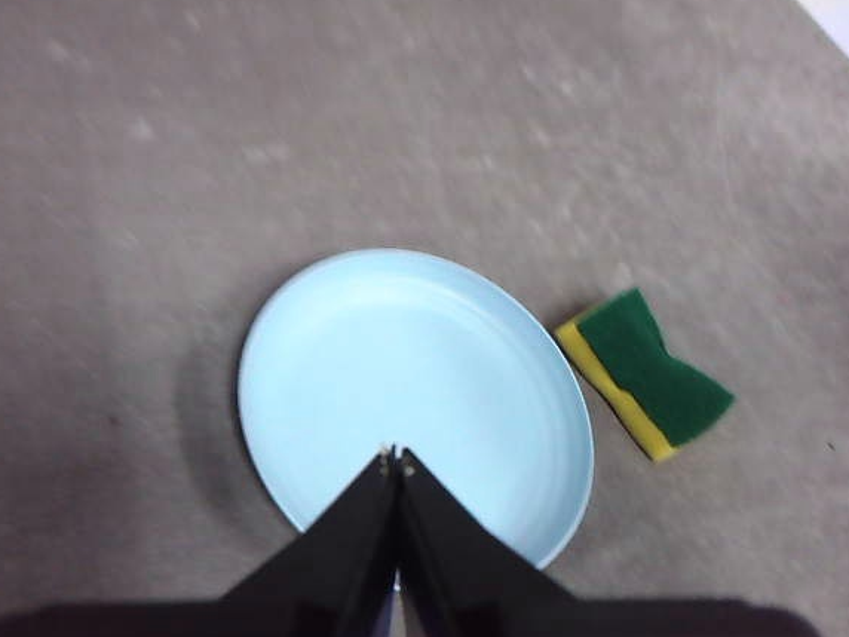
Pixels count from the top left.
Prompt: Is the fingertip distance to the plate at column 414, row 380 shorter than 20 centimeters? (Y/N)
Response: N

